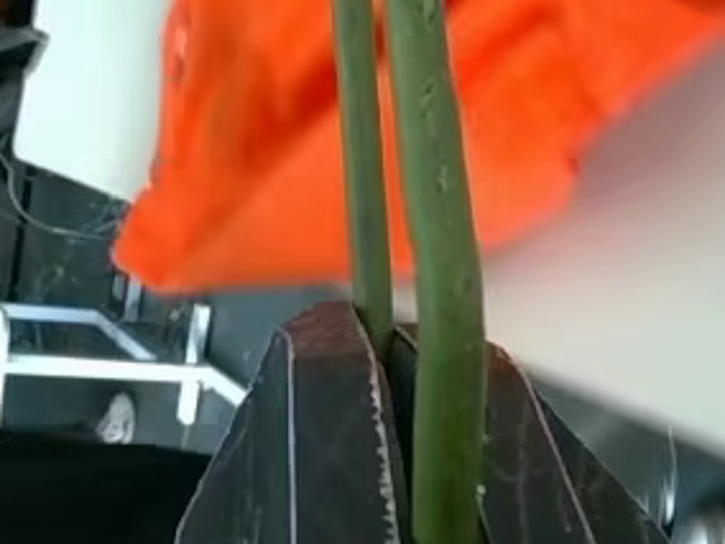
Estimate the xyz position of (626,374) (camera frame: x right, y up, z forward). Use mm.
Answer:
(58, -22, 226)

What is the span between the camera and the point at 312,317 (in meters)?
0.081

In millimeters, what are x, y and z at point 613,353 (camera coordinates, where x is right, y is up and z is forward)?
(56, -18, 229)

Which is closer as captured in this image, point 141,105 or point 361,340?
point 361,340

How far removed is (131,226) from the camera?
45.8cm

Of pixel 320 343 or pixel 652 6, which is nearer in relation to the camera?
pixel 320 343

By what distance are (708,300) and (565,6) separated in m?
0.067

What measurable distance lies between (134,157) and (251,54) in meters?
0.151

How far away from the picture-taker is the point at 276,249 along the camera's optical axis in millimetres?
344

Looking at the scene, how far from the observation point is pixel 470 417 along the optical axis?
67 mm

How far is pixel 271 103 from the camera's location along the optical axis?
0.372 meters

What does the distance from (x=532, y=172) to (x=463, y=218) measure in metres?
0.160

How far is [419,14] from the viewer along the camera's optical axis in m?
0.067

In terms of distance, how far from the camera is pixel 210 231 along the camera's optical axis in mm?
400

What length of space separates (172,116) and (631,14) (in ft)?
0.969

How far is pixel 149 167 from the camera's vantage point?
0.471 meters

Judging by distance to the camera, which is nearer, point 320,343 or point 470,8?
point 320,343

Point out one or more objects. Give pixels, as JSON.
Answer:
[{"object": "wire", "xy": [432, 182]}]
